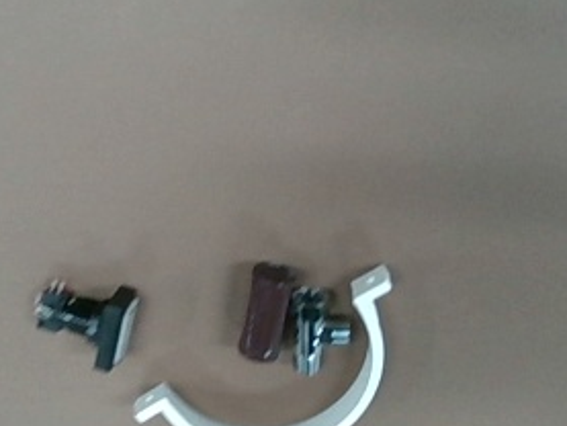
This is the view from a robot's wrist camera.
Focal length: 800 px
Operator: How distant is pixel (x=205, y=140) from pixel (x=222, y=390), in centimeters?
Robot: They're about 18.4 cm apart.
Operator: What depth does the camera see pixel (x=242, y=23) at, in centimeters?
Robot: The camera is 46.7 cm from pixel (x=242, y=23).
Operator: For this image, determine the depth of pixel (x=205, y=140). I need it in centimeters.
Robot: Maybe 49.3 cm.
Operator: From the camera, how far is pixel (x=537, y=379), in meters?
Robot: 0.571 m, roughly.
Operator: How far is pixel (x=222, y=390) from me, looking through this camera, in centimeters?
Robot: Roughly 56.0 cm.
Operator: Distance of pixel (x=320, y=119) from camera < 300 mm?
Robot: No.
